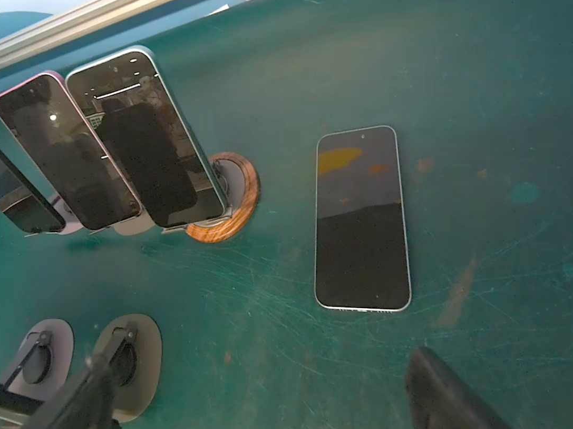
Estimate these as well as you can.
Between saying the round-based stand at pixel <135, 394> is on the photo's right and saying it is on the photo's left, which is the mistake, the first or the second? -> the first
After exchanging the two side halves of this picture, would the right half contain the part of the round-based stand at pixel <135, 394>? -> yes
